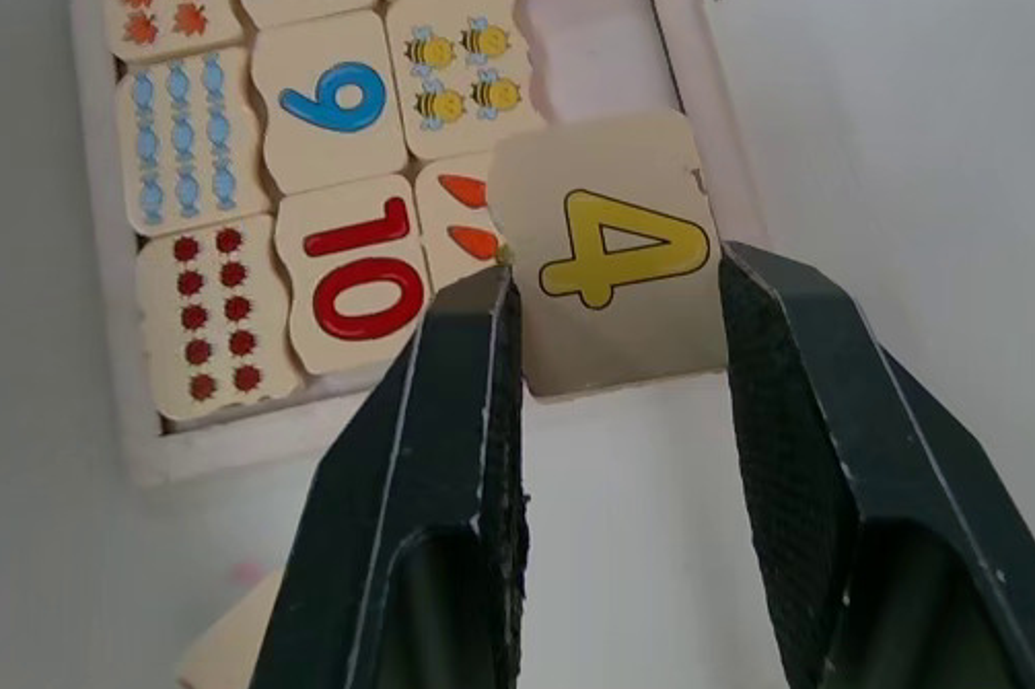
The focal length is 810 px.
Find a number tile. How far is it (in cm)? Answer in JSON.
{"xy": [324, 79], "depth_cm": 16.3}
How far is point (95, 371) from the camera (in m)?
0.16
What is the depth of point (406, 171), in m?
0.16
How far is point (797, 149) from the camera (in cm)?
16.2
